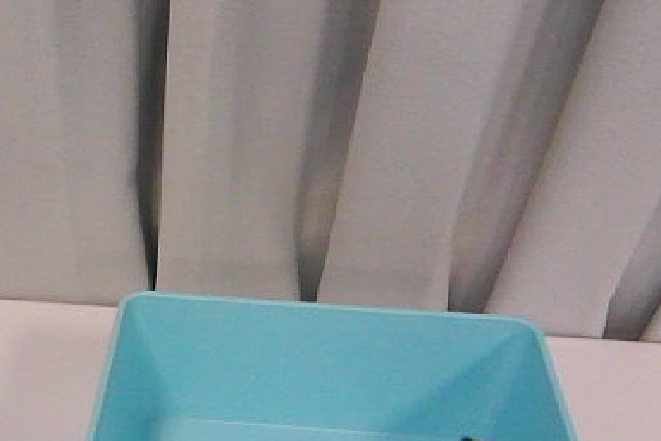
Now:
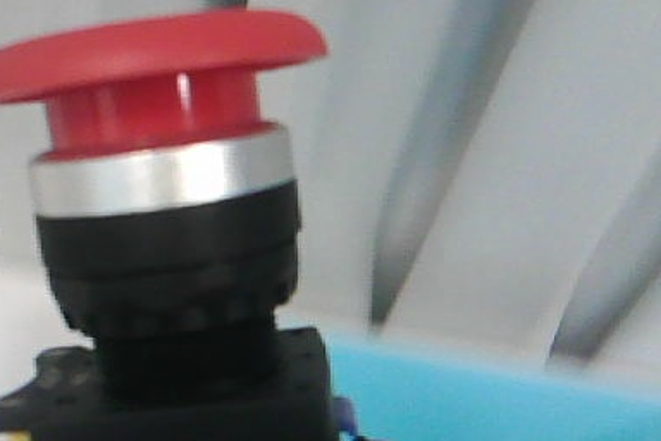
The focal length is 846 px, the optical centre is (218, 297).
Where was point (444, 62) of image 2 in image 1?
[320, 90]
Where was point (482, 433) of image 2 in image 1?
[388, 364]
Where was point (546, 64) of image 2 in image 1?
[388, 80]
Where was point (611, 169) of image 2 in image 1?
[452, 152]
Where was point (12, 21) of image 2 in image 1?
out of view
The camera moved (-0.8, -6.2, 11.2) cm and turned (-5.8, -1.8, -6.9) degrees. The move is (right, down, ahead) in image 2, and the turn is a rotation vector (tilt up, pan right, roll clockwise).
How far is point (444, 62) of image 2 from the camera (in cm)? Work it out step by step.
Same point in image 1: (320, 90)
Lens distortion: small
Without the rotation = (320, 90) rotated by (5.8, 1.8, 6.9) degrees = (381, 12)
Disparity in x = 381 − 444 = -63 px
Pixels from centre = 381 − 218 = 163 px
Depth = (focal length × move right − pixels from centre × move ahead) / disparity = (846 × (-0.8) − 163 × 11.2) / (-63) = (-676.8 − 1825.6) / (-63) = -2502.4 / (-63) = 39.7 cm
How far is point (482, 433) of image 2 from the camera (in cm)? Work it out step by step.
Same point in image 1: (388, 364)
Lens distortion: small
Without the rotation = (388, 364) rotated by (5.8, 1.8, 6.9) degrees = (411, 300)
Disparity in y = 300 − 433 = -133 px
Pixels from centre = 300 − 297 = 3 px
Depth = (focal length × move down − pixels from centre × move ahead) / disparity = (846 × (-6.2) − 3 × 11.2) / (-133) = (-5245.2 − 33.6) / (-133) = -5278.8 / (-133) = 39.7 cm
